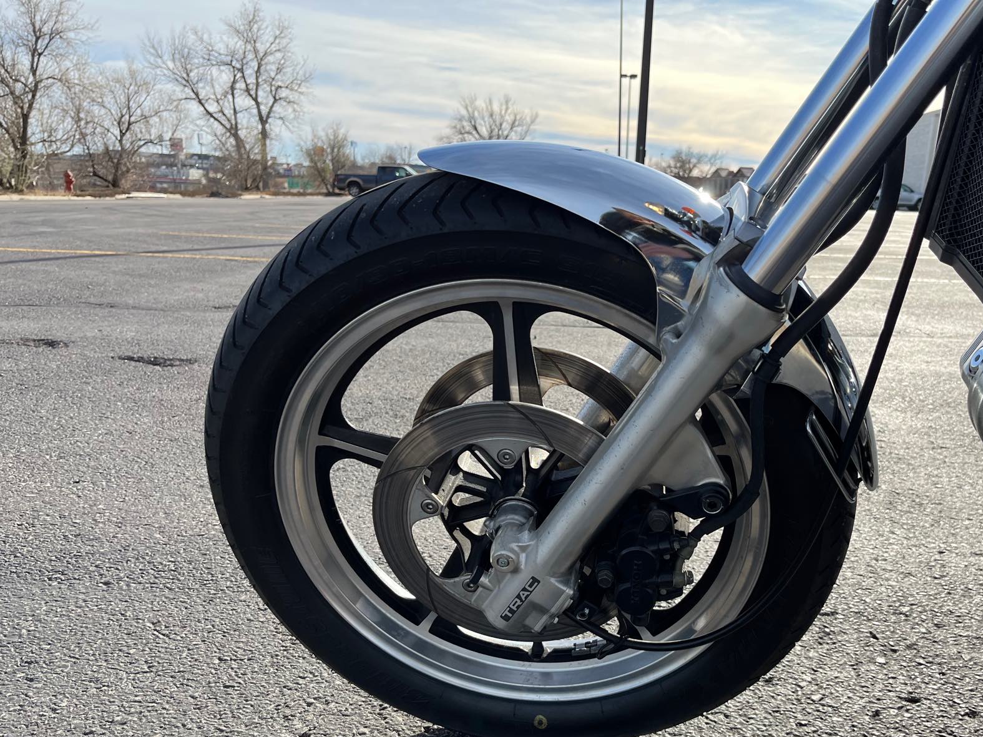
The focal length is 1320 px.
What is the direct line distance between pixel x=577, y=592 and the front fork tube at x=634, y=449, in m? Answer in a sentence.
A straight line from pixel x=577, y=592 to the front fork tube at x=634, y=449 would be 0.18 m long.
Please verify whether the lens is less than 1 m from the front brake disc at x=439, y=487.
no
What's the camera depth reading for pixel x=560, y=726, in m? Answer in a sentence.
In this image, the depth of pixel x=560, y=726 is roughly 1.47 m.
Now determine: pixel x=438, y=731 or the black cable at x=901, y=282, which is farther from the camera? Answer in a sentence.
Depth comparison of pixel x=438, y=731 and the black cable at x=901, y=282: the farther is pixel x=438, y=731.
In three-dimensional space, how far apart are the black cable at x=901, y=282 and the front brake disc at x=439, y=487, in m? Answer in a sentence.
A straight line from the black cable at x=901, y=282 to the front brake disc at x=439, y=487 would be 0.54 m long.
In this image, is the black motorcycle tire over 2 m away from the camera?
no
The front fork tube at x=634, y=449 is how far from the camera, in m? Answer in a sentence.
In camera coordinates, the front fork tube at x=634, y=449 has a depth of 1.28 m.
